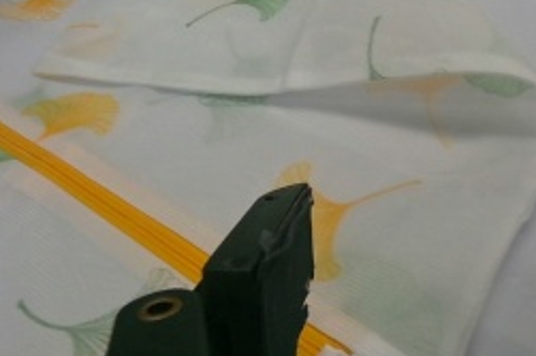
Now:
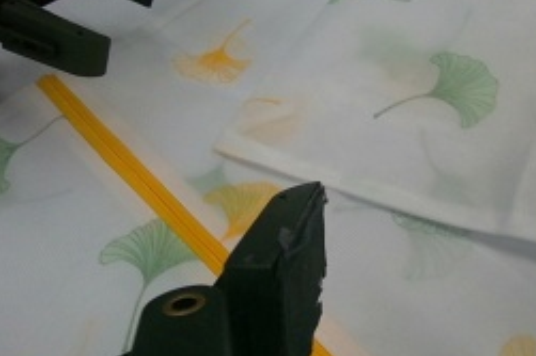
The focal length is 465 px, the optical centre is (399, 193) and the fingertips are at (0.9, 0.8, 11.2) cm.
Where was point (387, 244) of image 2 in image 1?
[193, 120]
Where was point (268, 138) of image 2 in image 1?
[86, 55]
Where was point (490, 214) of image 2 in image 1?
[278, 79]
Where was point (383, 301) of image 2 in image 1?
[186, 162]
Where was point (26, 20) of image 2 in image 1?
out of view
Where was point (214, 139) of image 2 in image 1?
[33, 64]
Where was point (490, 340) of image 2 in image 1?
[273, 171]
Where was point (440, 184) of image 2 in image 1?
[239, 66]
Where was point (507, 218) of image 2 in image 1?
[286, 77]
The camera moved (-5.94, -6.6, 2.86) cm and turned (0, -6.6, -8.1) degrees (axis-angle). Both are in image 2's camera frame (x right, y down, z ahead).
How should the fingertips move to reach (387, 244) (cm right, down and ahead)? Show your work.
Same point in image 1: (193, 120)
Lens distortion: small
Corrected for the turn = (193, 120) rotated by (0, 6.6, 8.1) degrees = (266, 100)
Parallax in y = 100 − 244 = -144 px
Pixels from centre = 100 − 193 = -93 px
Depth = (focal length × move down − pixels from centre × move ahead) ÷ parallax = (465 × (-6.6) − (-93) × 2.86) ÷ (-144) = (-3069 − (-265.98)) ÷ (-144) = -2803.02 ÷ (-144) = 19.5 cm
Right of the camera = (x − centre x) × depth ÷ focal length = (387 − 399) × 19.5 ÷ 465 = -0.5 cm
Down from the camera = (y − centre y) × depth ÷ focal length = (244 − 193) × 19.5 ÷ 465 = 2.1 cm
Offset = (right, down, depth) − fingertips = (-0.5, 2.1, 19.5) − (0.9, 0.8, 11.2) = (-1.4, 1.3, 8.3) cm
Would the fingertips close on that exact spot? no
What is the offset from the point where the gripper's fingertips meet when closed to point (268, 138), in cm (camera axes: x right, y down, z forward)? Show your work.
Same point in image 1: (86, 55)
Lens distortion: small
Corrected for the turn = (86, 55) rotated by (0, 6.6, 8.1) degrees = (179, 27)
Parallax in y = 27 − 138 = -111 px
Pixels from centre = 27 − 193 = -166 px
Depth = (focal length × move down − pixels from centre × move ahead) ÷ parallax = (465 × (-6.6) − (-166) × 2.86) ÷ (-111) = (-3069 − (-474.76)) ÷ (-111) = -2594.24 ÷ (-111) = 23.4 cm
Right of the camera = (x − centre x) × depth ÷ focal length = (268 − 399) × 23.4 ÷ 465 = -6.6 cm
Down from the camera = (y − centre y) × depth ÷ focal length = (138 − 193) × 23.4 ÷ 465 = -2.8 cm
Offset = (right, down, depth) − fingertips = (-6.6, -2.8, 23.4) − (0.9, 0.8, 11.2) = (-7.5, -3.6, 12.2) cm
Would the fingertips close on that exact spot? no
